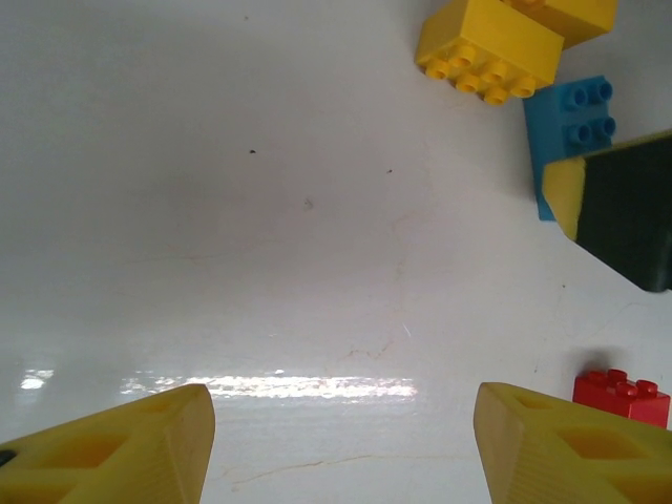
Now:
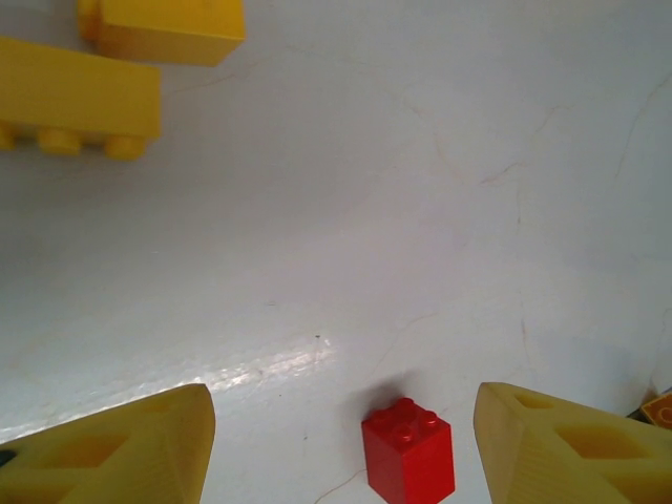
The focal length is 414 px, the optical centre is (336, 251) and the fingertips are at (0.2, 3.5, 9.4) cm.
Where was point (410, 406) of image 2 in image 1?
[623, 375]
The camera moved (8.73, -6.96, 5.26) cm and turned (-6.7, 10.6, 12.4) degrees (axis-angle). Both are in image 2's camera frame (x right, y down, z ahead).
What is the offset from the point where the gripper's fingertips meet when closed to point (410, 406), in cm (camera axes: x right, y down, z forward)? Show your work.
Match in image 1: (623, 375)
Lens distortion: small
Without the rotation = (623, 375) rotated by (6.7, -10.6, -12.4) degrees = (530, 266)
Disparity in y = 266 - 406 = -140 px
Pixels from centre = 266 - 251 = 15 px
Depth = (focal length * move down - pixels from centre * move ahead) / disparity = (414 * (-6.96) - 15 * 5.26) / (-140) = (-2881.44 - 78.9) / (-140) = -2960.34 / (-140) = 21.1 cm
Right of the camera = (x - centre x) * depth / focal length = (410 - 336) * 21.1 / 414 = 3.8 cm
Down from the camera = (y - centre y) * depth / focal length = (406 - 251) * 21.1 / 414 = 7.9 cm
Offset = (right, down, depth) - fingertips = (3.8, 7.9, 21.1) - (0.2, 3.5, 9.4) = (3.6, 4.4, 11.7) cm
Would closing now pinch that exact spot? no
